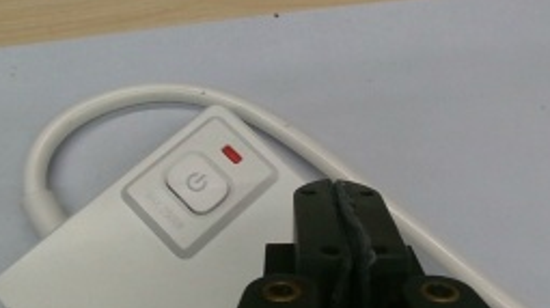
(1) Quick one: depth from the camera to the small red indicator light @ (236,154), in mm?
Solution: 140 millimeters
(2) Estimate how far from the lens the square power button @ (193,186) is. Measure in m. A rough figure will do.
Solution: 0.14 meters
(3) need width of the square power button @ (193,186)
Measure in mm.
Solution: 18 millimeters
